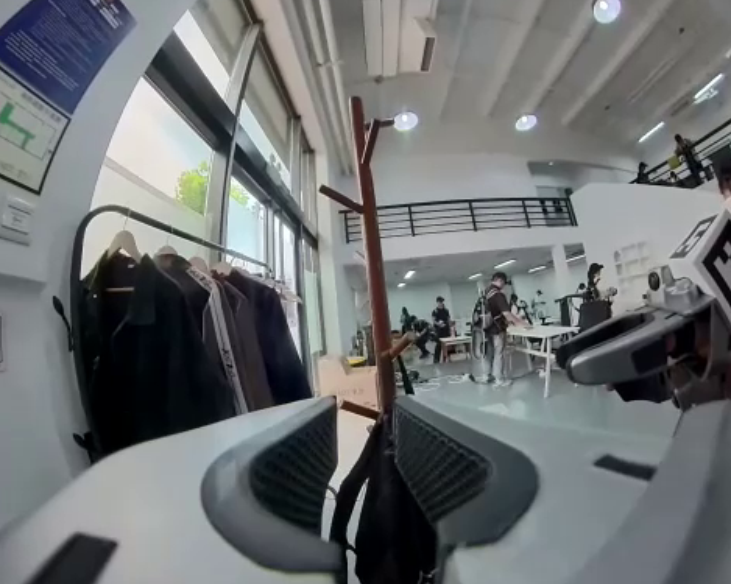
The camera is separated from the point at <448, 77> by 3.4 m.
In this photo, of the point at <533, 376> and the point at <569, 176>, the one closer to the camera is the point at <533, 376>.
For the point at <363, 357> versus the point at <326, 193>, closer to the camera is the point at <326, 193>.
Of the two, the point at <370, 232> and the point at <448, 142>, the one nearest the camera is the point at <370, 232>.
